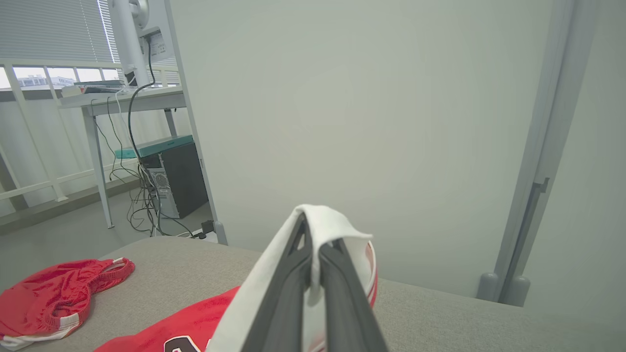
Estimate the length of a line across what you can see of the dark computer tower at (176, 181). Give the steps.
True size ≈ 35.8 cm
Edge pixels: (167, 149), (186, 214)
Size in pixels = √((186 - 167)² + (214 - 149)²) = 68 px
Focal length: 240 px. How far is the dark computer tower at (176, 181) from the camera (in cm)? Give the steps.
Distance from the camera = focal length · true size / size in pixels = 240 · 35.8 / 68 = 126.4 cm
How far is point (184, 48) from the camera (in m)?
0.754
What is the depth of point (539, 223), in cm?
51.9
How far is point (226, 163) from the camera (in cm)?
83.9
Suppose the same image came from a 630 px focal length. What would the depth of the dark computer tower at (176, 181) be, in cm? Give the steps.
Distance from the camera = focal length · true size / size in pixels = 630 · 35.8 / 68 = 331.7 cm
